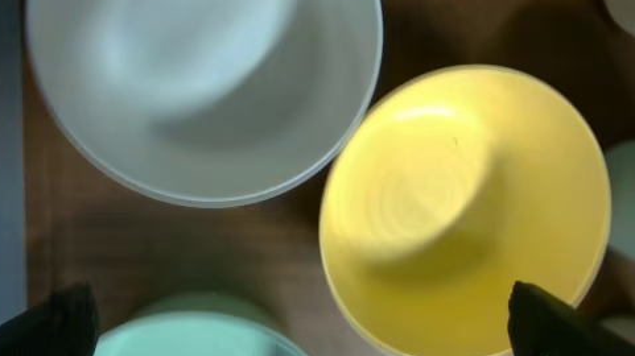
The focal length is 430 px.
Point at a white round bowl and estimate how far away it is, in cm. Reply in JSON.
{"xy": [205, 15], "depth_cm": 19.0}
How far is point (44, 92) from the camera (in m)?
0.143
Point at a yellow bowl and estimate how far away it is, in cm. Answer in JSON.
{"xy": [465, 210], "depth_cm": 21.4}
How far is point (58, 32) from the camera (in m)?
0.156
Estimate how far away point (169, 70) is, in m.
0.191
